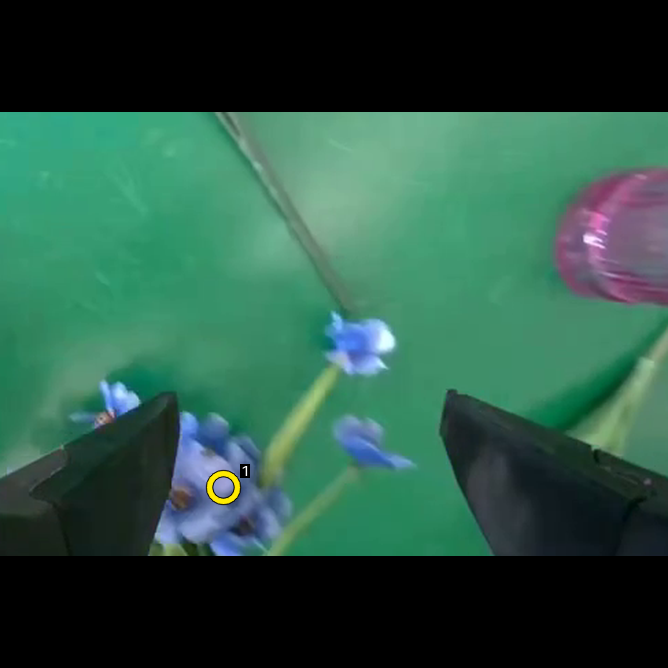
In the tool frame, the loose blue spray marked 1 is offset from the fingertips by 2.7 centimeters left, 4.3 centimeters down and 2.5 centimeters forward.
